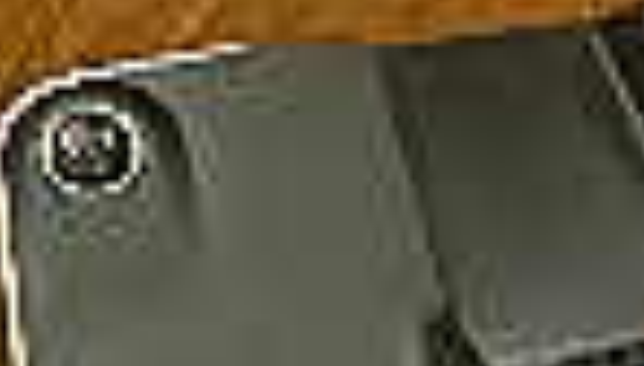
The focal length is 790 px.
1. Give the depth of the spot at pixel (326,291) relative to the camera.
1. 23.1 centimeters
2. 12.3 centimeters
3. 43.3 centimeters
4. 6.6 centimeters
3
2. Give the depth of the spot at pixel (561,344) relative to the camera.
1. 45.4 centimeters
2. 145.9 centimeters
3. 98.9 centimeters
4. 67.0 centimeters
1
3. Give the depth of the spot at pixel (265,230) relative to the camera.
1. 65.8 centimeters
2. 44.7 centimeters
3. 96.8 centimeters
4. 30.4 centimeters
2
